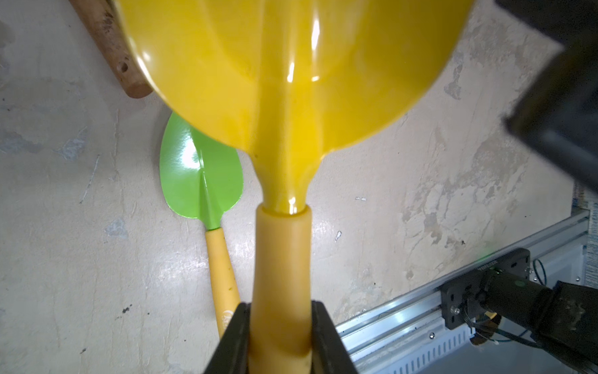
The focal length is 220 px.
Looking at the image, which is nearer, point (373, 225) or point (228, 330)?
point (228, 330)

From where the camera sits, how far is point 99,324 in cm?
18.3

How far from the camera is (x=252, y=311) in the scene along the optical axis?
0.225 ft

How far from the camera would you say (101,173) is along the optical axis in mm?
171

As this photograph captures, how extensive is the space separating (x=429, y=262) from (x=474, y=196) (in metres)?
0.118

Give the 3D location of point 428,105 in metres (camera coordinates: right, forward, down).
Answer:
(0.163, 0.300, -0.097)

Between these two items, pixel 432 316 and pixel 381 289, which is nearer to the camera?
pixel 381 289

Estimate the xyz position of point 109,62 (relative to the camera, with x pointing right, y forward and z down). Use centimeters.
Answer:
(-13.2, 14.6, -8.1)

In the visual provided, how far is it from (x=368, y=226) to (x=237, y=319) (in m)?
0.239

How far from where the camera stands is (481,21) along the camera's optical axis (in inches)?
12.58

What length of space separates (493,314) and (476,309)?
3.2 cm

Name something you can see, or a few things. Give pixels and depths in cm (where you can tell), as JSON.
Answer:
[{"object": "green shovel", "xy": [200, 171], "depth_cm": 19.2}, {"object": "counter", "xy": [422, 200], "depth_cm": 31.8}, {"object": "yellow shovel", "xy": [284, 67]}]

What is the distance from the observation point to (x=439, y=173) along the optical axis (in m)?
0.324

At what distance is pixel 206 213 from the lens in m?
0.202

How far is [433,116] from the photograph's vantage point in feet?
1.007

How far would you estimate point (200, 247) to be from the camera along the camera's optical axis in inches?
8.25

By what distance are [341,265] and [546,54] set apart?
448 millimetres

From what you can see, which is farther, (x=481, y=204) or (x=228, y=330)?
(x=481, y=204)
